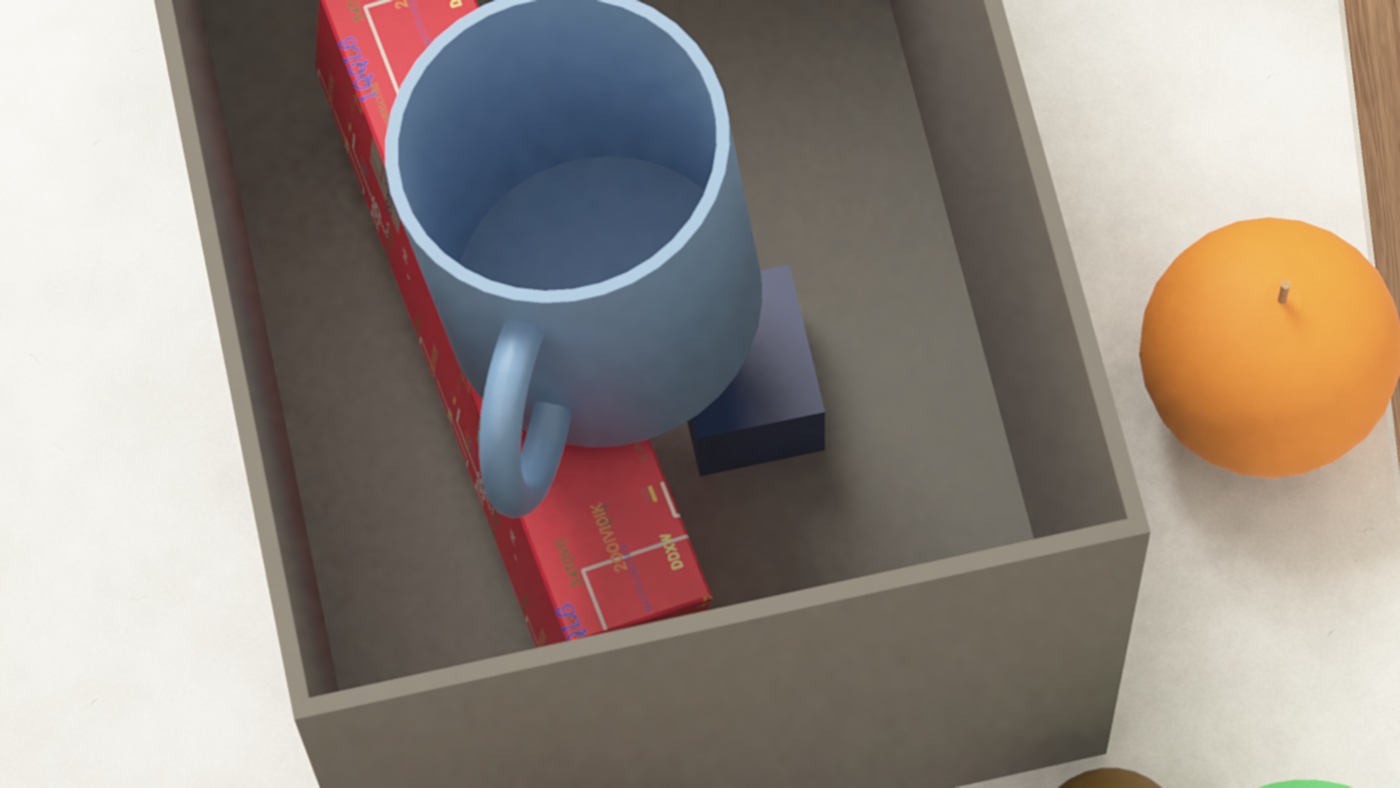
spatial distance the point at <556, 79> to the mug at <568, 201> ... 2.0 inches.
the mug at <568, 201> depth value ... 44.3 inches.
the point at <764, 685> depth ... 40.5 inches.
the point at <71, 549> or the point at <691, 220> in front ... The point at <691, 220>.
